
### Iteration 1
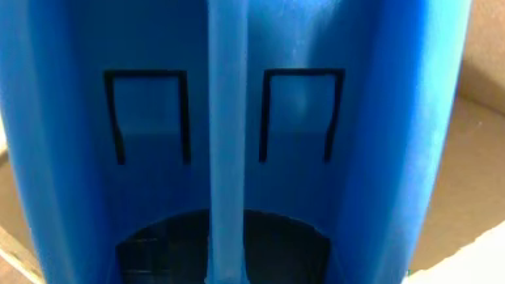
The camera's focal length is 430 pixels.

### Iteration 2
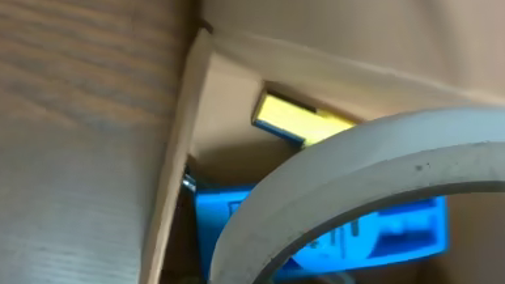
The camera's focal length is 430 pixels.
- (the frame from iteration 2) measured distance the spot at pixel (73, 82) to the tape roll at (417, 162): 213 mm
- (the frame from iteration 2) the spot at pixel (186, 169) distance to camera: 255 mm
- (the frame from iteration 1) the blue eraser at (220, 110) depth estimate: 51 mm
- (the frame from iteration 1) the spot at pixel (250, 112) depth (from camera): 65 mm
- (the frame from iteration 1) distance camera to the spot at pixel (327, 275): 80 mm
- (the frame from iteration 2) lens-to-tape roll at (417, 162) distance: 75 mm
